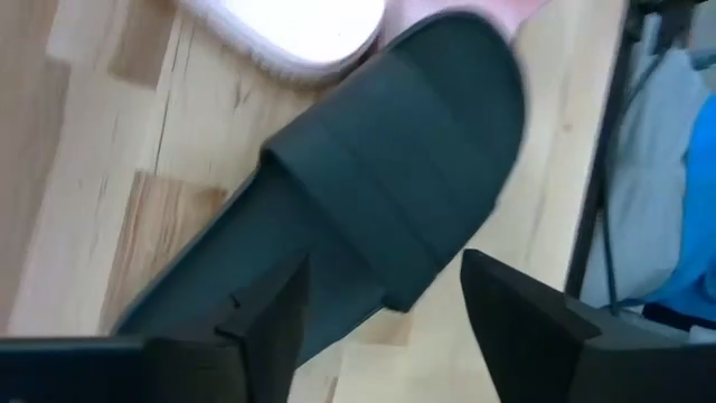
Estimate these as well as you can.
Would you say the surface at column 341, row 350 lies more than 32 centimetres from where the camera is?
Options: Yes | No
No

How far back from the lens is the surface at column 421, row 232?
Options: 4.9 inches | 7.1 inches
7.1 inches

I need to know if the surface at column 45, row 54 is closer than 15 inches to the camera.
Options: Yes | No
Yes

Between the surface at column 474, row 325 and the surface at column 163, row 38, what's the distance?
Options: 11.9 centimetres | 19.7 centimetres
19.7 centimetres

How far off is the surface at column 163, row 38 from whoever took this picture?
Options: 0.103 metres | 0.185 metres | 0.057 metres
0.185 metres

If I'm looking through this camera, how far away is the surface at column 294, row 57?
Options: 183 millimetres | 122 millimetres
183 millimetres

